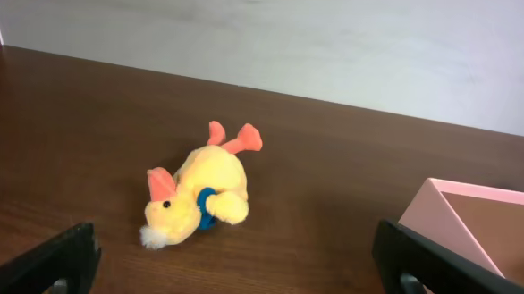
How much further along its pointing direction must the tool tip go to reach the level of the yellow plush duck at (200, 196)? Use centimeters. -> Approx. 14.5 cm.
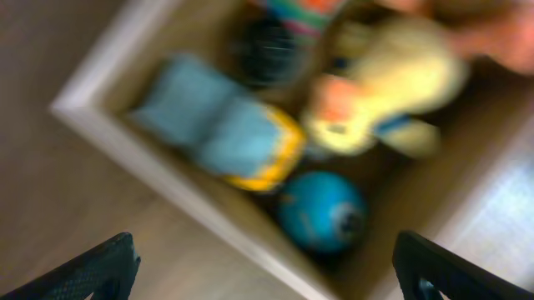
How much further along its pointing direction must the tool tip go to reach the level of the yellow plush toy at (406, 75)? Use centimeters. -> Approx. 10.0 cm.
